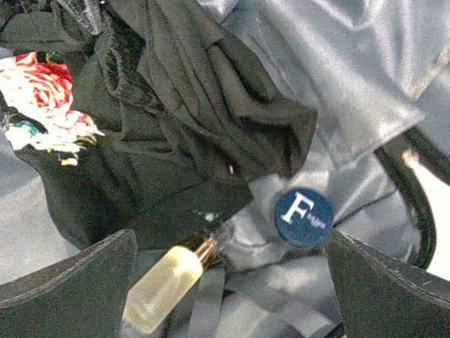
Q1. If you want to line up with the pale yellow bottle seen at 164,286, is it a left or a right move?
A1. left

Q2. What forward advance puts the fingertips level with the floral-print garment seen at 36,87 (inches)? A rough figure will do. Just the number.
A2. 7

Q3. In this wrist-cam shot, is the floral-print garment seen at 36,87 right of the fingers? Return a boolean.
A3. false

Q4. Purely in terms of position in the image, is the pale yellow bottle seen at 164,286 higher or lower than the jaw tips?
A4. lower

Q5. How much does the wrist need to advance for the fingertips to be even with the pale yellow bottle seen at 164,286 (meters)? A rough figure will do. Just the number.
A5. 0.03

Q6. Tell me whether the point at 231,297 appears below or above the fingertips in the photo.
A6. below

